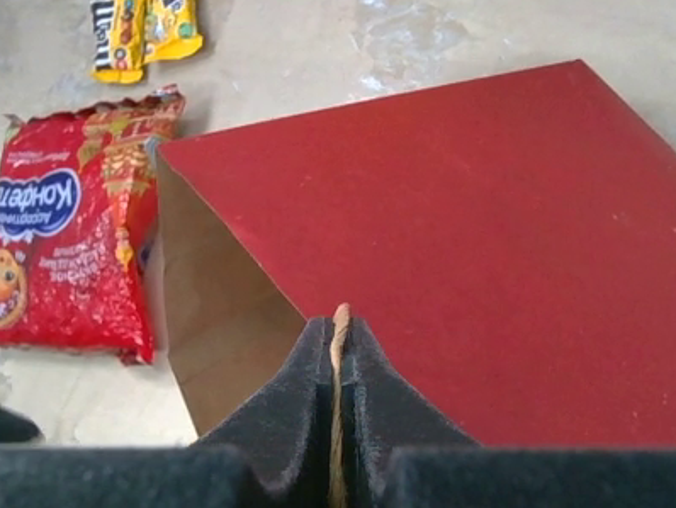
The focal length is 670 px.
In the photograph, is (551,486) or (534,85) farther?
(534,85)

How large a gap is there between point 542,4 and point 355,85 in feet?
0.497

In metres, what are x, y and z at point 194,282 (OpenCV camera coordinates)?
(-0.064, 0.013, 0.300)

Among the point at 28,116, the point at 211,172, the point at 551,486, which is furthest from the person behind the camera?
the point at 28,116

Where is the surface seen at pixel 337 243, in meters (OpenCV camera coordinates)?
(0.000, -0.003, 0.229)

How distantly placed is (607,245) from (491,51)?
0.844 ft

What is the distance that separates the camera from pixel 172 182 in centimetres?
25.9

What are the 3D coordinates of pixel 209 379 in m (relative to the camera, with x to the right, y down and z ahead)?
(-0.065, 0.063, 0.336)

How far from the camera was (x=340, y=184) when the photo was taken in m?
0.250

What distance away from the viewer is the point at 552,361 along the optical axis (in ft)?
0.729

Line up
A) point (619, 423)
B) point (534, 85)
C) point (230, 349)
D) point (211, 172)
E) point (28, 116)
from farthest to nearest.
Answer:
point (28, 116) → point (534, 85) → point (230, 349) → point (211, 172) → point (619, 423)

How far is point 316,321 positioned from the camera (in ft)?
0.459

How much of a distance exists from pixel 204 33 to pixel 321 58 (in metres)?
0.130

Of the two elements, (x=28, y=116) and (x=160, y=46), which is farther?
(x=28, y=116)

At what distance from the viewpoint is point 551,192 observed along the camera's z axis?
0.290 metres

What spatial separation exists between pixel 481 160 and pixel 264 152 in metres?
0.097

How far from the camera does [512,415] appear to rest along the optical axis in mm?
202

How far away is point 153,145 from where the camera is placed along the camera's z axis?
55.4 cm

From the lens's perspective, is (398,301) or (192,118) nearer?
(398,301)

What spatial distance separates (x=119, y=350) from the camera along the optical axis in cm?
55.7

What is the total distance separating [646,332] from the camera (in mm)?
249

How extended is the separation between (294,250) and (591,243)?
0.431ft

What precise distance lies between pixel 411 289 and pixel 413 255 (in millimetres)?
16
